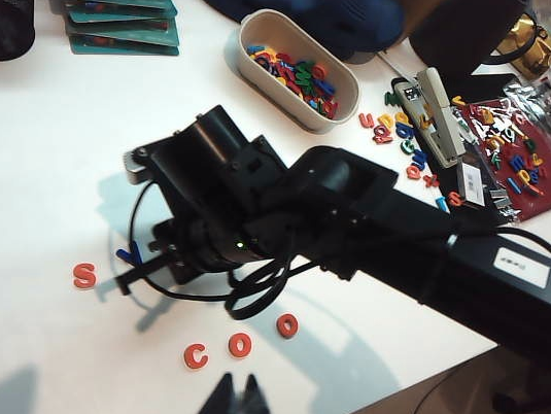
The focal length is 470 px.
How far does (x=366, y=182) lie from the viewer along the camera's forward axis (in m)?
0.283

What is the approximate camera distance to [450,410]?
4.695 ft

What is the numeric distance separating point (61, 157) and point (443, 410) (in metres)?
1.356

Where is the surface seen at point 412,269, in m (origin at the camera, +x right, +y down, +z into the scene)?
(0.077, 0.035, 0.263)

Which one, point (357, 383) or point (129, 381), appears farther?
point (357, 383)

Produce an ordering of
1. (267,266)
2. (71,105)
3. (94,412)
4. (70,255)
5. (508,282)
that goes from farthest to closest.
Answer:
1. (71,105)
2. (70,255)
3. (94,412)
4. (267,266)
5. (508,282)

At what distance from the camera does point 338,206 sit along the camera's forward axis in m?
0.267

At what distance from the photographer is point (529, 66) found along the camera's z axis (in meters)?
0.979

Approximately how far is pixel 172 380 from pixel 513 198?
62.3cm

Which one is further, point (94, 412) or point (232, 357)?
point (232, 357)

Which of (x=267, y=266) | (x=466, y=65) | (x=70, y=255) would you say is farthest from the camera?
(x=466, y=65)

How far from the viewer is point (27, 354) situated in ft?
1.366

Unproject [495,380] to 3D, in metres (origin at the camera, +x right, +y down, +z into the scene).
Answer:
(0.732, 0.576, 1.551)

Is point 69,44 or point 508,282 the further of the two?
point 69,44

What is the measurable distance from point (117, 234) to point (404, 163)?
17.43 inches

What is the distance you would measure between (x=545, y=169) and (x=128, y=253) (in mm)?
753

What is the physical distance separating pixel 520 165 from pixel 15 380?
0.804m

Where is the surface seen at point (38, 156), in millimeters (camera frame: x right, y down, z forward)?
(-243, -52, 487)

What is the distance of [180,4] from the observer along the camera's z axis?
25.58 inches

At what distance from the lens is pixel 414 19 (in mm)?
746

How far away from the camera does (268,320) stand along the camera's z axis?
1.719ft

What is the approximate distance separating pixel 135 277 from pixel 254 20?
1.338ft

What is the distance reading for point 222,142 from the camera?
30.6 centimetres
